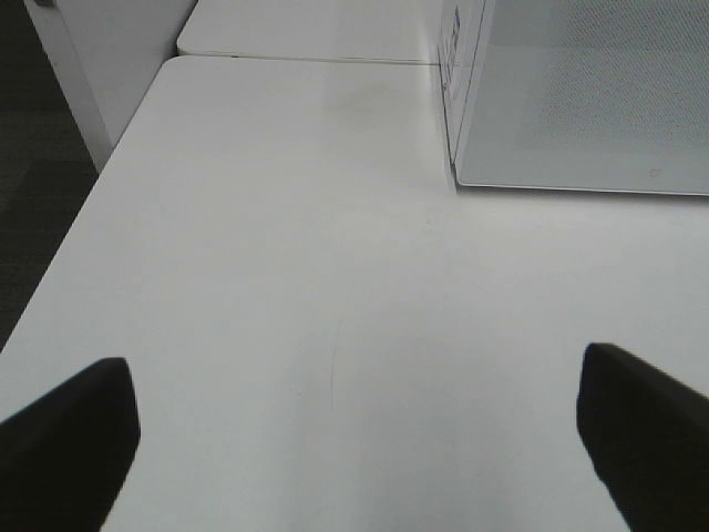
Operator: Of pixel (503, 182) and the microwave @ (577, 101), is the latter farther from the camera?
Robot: no
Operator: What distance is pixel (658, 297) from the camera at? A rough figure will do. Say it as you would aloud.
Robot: four hundred fifty-seven millimetres
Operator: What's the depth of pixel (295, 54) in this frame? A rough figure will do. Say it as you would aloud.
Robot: seven hundred eighteen millimetres
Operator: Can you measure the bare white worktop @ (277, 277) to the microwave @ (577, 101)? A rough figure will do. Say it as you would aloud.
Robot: two hundred ninety millimetres
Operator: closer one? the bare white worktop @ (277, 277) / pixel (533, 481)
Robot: pixel (533, 481)
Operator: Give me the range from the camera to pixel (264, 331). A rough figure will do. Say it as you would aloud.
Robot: four hundred twenty-eight millimetres
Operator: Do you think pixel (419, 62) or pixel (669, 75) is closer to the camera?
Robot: pixel (669, 75)
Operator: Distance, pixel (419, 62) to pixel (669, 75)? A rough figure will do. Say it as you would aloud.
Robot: three hundred thirty-five millimetres
